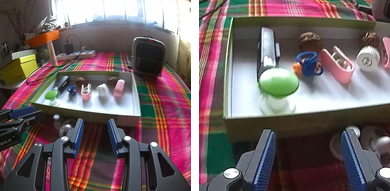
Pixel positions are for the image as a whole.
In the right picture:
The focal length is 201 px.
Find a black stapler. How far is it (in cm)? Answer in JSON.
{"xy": [268, 51], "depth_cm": 19.7}
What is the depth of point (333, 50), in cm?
24.3
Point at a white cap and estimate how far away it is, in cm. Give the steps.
Pixel: (367, 58)
Edges: (364, 71), (372, 46)
Size in the image = sqrt((372 - 364)**2 + (71 - 46)**2) = 26 px
Physical size ~ 3.2 cm
Depth = focal length * physical size / size in the image = 201 * 3.2 / 26 = 24.7 cm
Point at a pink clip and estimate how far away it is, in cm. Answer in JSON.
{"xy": [337, 64], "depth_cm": 21.5}
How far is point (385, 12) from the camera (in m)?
0.339
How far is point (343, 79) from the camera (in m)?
0.219
